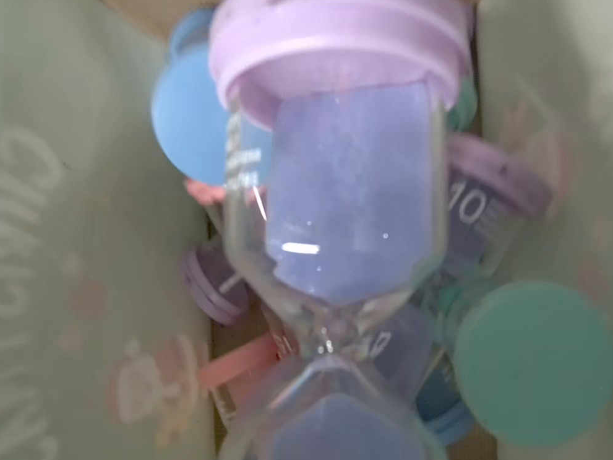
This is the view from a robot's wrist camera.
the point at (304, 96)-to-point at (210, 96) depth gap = 0.041 m
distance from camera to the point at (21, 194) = 0.133 m
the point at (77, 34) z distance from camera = 0.153 m
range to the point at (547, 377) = 0.112 m
